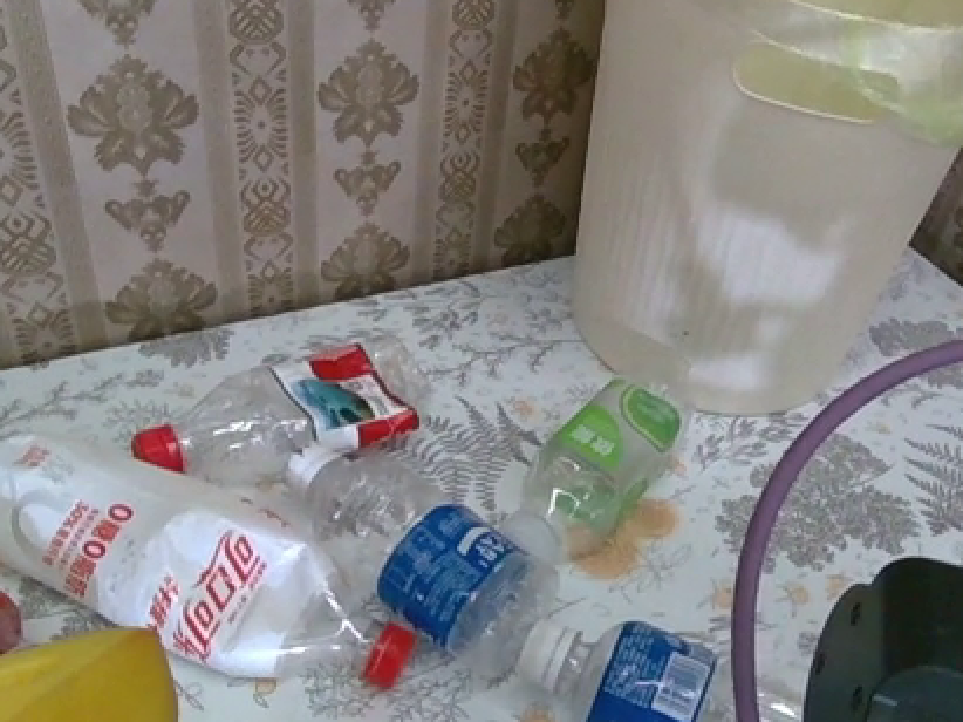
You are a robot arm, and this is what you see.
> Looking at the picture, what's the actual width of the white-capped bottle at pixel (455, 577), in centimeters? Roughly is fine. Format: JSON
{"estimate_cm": 6}
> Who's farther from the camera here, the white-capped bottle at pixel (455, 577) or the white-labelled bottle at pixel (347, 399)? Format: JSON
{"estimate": "white-labelled bottle"}
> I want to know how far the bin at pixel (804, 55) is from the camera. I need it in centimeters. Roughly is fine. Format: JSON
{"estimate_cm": 47}
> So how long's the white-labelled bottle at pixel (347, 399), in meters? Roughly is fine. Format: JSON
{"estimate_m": 0.16}
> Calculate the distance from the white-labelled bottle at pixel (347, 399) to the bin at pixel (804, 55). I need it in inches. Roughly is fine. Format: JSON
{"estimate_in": 13}
